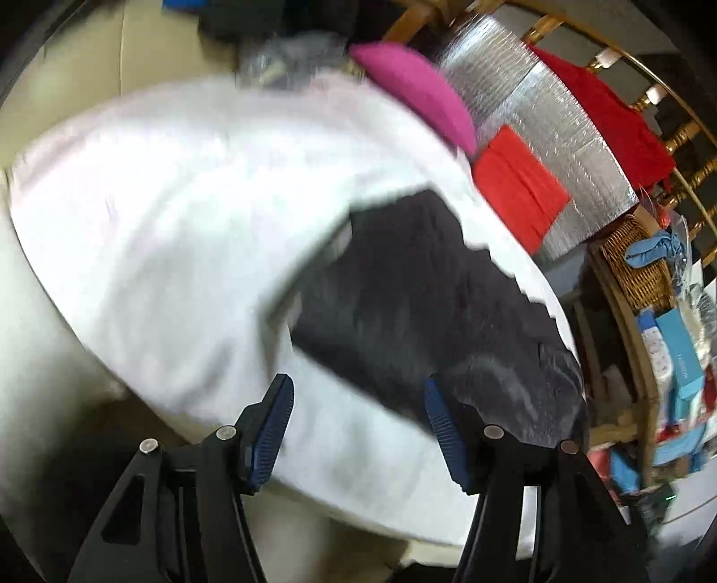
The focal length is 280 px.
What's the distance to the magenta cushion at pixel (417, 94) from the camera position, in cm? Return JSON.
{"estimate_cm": 49.1}
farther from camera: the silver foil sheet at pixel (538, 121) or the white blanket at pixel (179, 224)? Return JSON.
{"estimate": "silver foil sheet"}
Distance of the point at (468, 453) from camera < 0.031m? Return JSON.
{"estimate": false}
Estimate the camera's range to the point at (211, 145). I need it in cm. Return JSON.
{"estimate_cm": 23.7}
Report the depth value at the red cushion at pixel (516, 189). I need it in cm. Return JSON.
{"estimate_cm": 78.6}
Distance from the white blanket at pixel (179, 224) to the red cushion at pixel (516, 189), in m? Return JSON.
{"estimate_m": 0.990}
